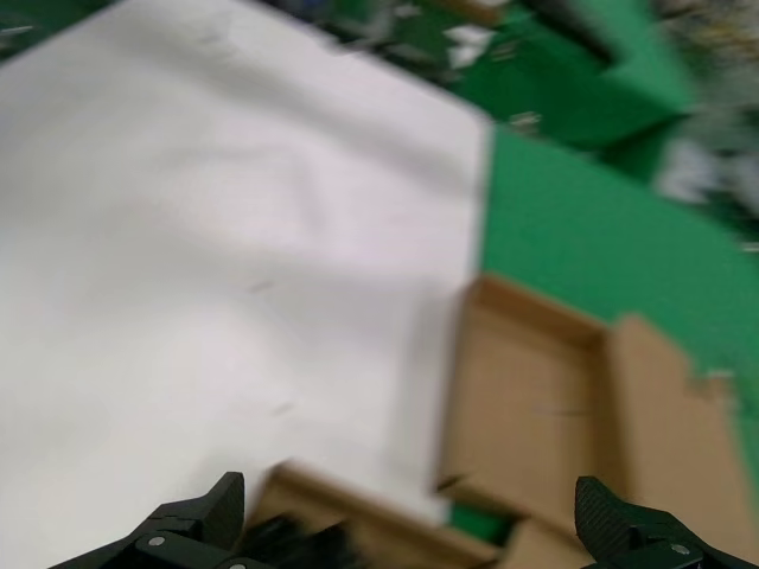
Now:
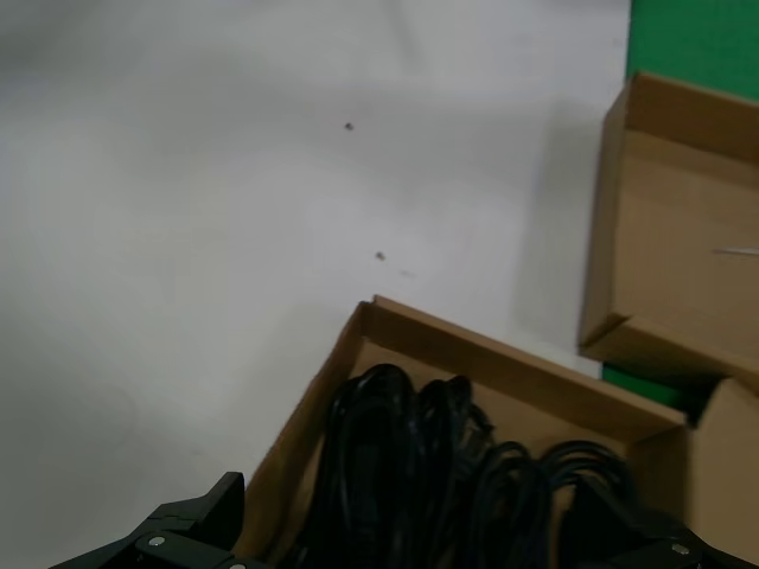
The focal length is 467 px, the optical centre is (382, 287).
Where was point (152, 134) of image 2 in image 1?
[81, 281]
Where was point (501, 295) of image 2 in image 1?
[376, 445]
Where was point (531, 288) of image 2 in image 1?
[400, 439]
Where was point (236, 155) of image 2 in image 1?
[161, 308]
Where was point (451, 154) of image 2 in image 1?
[344, 318]
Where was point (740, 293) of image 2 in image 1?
[541, 442]
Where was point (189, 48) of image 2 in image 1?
[120, 196]
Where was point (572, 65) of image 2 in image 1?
[438, 247]
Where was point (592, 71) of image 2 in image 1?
[452, 253]
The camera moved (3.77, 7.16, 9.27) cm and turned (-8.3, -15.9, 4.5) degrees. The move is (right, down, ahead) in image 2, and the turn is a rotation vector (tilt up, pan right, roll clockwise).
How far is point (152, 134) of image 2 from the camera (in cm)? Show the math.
In image 1: (81, 281)
Lens distortion: small
Without the rotation = (81, 281) rotated by (8.3, 15.9, -4.5) degrees = (236, 234)
Shift in y = 234 - 134 = 100 px
Pixels from centre = 234 - 287 = -53 px
Depth = (focal length × move down - pixels from centre × move ahead) / shift = (467 × 7.16 - (-53) × 9.27) / 100 = (3343.72 - (-491.31)) / 100 = 3835.03 / 100 = 38.4 cm
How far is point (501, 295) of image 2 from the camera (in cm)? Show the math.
In image 1: (376, 445)
Lens distortion: small
Without the rotation = (376, 445) rotated by (8.3, 15.9, -4.5) degrees = (516, 372)
Shift in y = 372 - 295 = 77 px
Pixels from centre = 372 - 287 = 85 px
Depth = (focal length × move down - pixels from centre × move ahead) / shift = (467 × 7.16 - 85 × 9.27) / 77 = (3343.72 - 787.95) / 77 = 2555.77 / 77 = 33.2 cm
